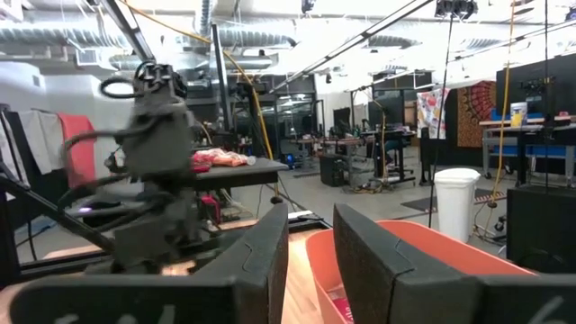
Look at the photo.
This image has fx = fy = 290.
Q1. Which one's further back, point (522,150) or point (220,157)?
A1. Point (522,150).

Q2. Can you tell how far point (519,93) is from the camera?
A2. About 2.37m.

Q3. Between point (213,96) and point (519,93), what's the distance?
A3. About 4.18m.

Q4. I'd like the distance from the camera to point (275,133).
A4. About 5.52m.

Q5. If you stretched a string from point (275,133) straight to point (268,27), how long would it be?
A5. About 1.90m.

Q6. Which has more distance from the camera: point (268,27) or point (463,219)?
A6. Point (268,27).

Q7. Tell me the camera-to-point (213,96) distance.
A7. About 5.03m.

